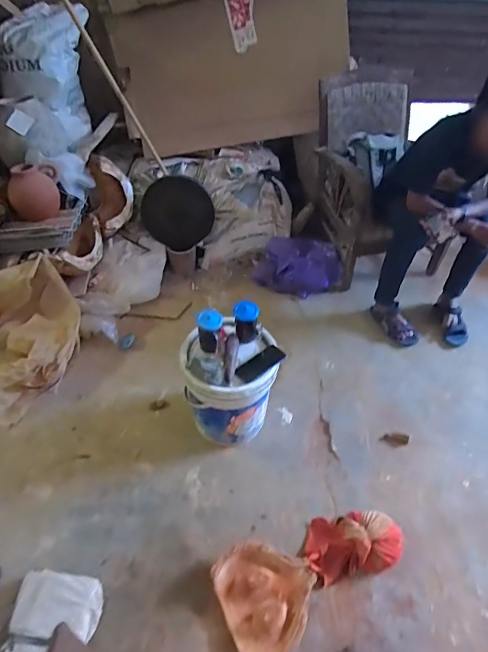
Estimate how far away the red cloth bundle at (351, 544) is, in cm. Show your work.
Edges: (299, 556), (401, 530)
True span ≈ 30.5 cm
Span in pixels = √((401 − 299)² + (556 − 530)²) = 105 px
Focal length ≈ 410 px
Distance from the camera = focal length × true span / span in pixels = 410 × 30.5 / 105 = 119.1 cm
